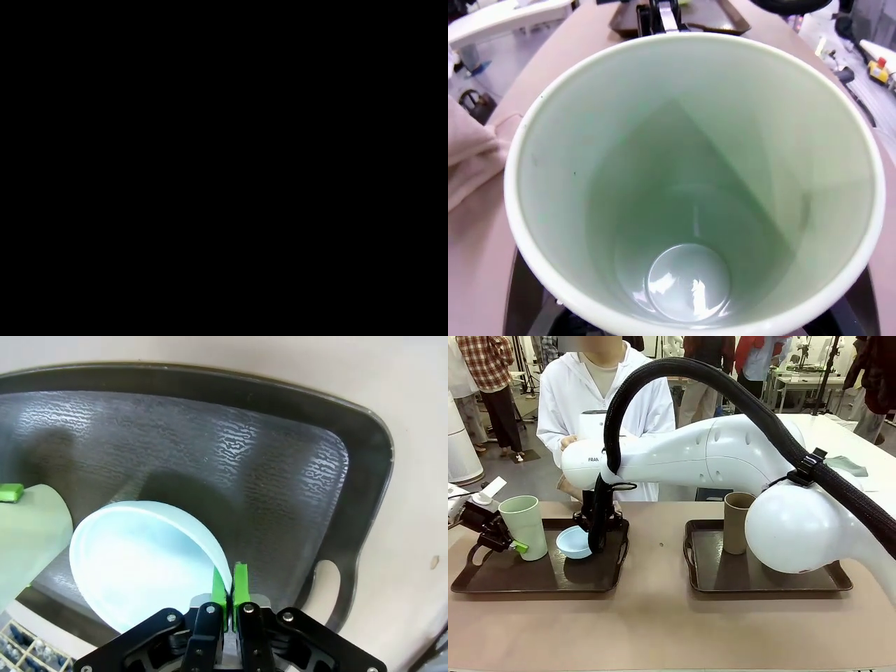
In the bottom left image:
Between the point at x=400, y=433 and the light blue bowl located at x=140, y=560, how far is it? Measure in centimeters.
19.7 cm
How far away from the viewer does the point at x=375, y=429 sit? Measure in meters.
0.115 m
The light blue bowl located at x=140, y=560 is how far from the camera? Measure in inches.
6.6 in
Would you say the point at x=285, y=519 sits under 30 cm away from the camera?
yes
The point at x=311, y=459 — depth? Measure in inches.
5.9 in
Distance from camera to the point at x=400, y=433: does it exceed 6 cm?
yes
